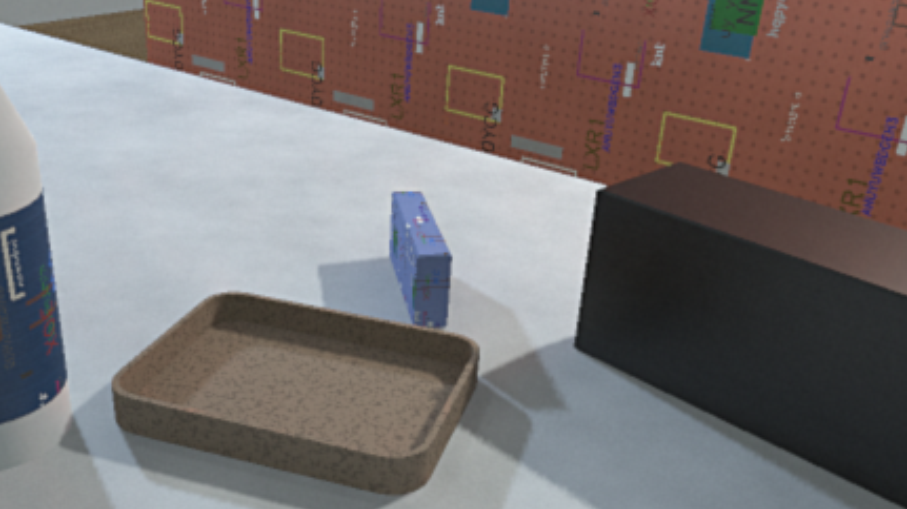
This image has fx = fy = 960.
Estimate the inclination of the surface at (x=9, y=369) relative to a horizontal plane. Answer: 90 degrees
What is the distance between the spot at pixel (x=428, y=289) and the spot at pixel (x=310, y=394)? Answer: 7 cm
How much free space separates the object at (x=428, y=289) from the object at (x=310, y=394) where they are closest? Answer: 2 cm
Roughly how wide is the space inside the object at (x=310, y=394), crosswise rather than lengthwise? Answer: 7 cm
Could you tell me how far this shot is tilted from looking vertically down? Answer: 66 degrees
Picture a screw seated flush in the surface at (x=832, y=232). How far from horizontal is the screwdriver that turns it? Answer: 90 degrees
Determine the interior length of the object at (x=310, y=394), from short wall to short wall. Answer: 10 cm
